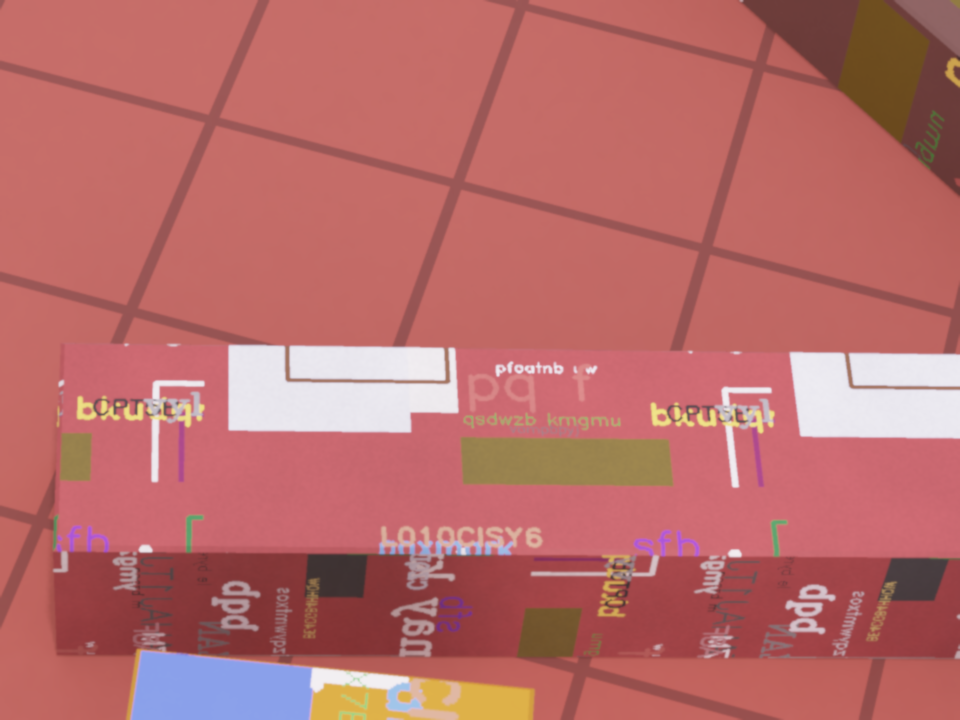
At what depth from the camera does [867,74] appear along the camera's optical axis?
68.8cm

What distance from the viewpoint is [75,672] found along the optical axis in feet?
1.962

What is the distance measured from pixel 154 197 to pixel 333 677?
0.177 m

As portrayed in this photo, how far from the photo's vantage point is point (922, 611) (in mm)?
601

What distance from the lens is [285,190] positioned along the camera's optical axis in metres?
0.670

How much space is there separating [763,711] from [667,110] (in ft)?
0.479

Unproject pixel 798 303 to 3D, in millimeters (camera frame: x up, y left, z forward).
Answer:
(11, -64, 663)

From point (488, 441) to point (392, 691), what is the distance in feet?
0.288

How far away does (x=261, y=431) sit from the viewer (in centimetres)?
59.0

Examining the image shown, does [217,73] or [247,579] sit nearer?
[247,579]

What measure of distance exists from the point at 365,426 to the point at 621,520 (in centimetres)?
4.9

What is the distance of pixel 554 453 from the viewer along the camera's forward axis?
1.943ft

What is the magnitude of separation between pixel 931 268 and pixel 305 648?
159mm

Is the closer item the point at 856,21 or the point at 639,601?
the point at 639,601

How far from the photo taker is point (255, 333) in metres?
0.648

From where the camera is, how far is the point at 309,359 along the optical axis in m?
0.600

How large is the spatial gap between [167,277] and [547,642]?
0.370ft

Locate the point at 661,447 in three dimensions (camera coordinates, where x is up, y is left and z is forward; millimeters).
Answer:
(-16, -33, 595)

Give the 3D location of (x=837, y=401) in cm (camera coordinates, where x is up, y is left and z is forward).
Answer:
(-0.8, -6.6, 60.5)

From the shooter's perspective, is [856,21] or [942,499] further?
[856,21]

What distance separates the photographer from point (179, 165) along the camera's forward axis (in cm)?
67.2
